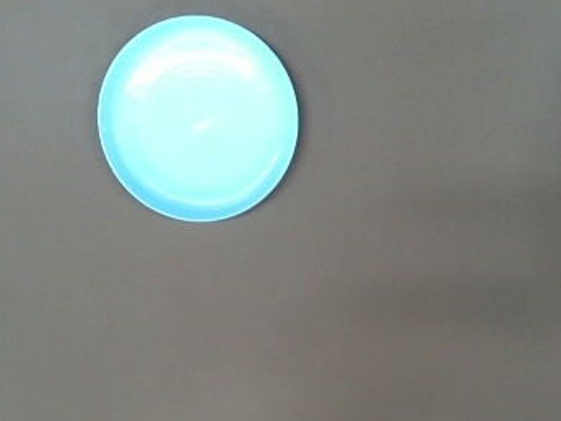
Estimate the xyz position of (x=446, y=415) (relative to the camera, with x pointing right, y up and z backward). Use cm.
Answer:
(17.1, -21.1, -63.1)

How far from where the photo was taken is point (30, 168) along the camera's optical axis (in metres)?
0.622

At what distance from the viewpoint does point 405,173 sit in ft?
1.961

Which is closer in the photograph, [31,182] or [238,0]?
[238,0]

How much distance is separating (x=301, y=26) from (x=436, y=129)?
0.510ft

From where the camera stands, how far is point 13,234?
2.080 feet

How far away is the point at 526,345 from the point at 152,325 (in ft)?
1.235

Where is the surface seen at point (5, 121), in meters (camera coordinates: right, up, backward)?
(-0.265, 0.085, -0.617)

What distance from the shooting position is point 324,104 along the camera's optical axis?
593 millimetres

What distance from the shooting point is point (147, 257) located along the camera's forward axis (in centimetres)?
62.8

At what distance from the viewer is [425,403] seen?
0.631 metres

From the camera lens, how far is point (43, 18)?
600mm

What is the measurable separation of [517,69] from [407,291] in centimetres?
23.1

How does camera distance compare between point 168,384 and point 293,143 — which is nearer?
point 293,143

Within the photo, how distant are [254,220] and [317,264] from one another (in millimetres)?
75

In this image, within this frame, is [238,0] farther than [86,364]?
No

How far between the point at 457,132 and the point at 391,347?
8.63 inches

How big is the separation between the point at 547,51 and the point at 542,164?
0.102 metres

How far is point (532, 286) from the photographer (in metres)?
0.605

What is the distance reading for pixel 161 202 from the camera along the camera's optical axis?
0.607m

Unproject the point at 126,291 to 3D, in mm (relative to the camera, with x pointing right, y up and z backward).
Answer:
(-155, -83, -635)
